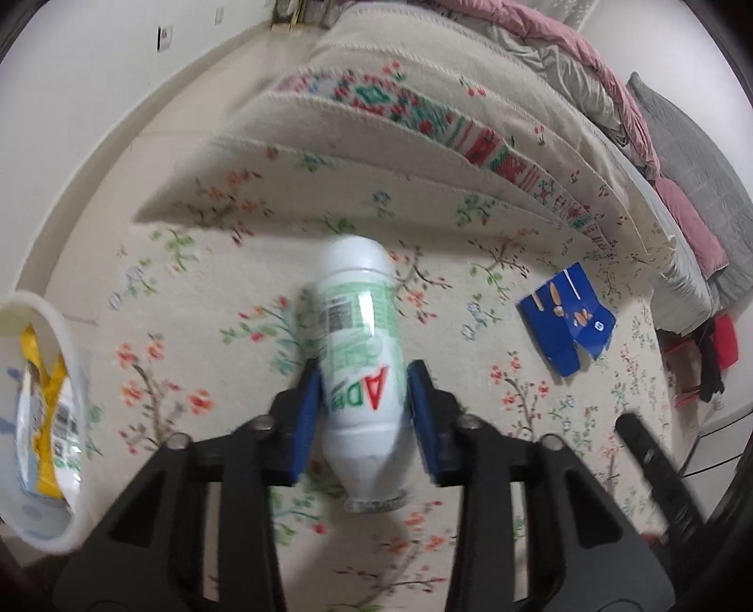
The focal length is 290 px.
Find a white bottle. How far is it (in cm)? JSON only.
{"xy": [359, 339], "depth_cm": 10.7}
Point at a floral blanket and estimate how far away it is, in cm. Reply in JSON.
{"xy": [212, 263], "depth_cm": 13.8}
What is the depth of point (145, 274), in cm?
12.3
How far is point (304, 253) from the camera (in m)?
0.157
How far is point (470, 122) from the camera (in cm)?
12.6
